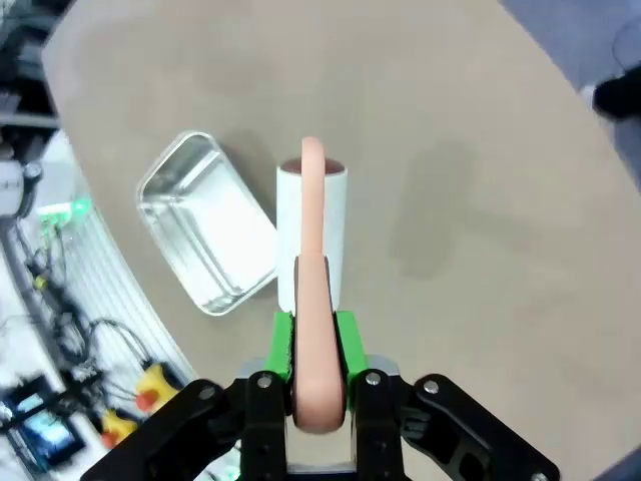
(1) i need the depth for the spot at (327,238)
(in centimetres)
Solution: 20.9 cm
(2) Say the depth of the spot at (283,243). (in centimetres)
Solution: 20.9 cm
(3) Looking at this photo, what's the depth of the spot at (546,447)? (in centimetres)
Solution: 34.6 cm
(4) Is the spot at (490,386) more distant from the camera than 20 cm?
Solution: yes
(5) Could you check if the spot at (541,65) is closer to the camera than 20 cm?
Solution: no
